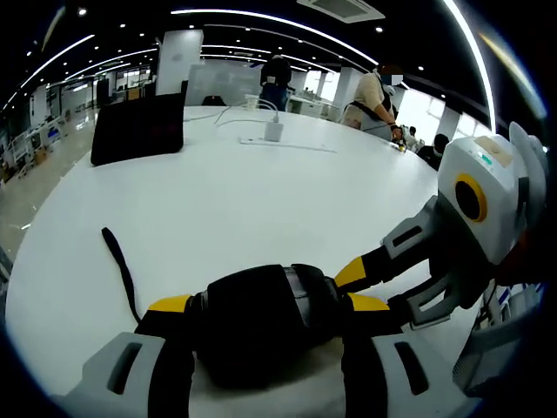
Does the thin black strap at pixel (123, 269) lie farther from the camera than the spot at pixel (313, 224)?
no
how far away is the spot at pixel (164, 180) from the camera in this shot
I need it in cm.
26.5cm
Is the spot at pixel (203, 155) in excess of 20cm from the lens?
yes
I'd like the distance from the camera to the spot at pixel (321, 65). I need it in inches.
192.6in
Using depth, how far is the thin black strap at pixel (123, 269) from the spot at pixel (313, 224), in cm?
24.2cm
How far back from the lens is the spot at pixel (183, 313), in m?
0.076m
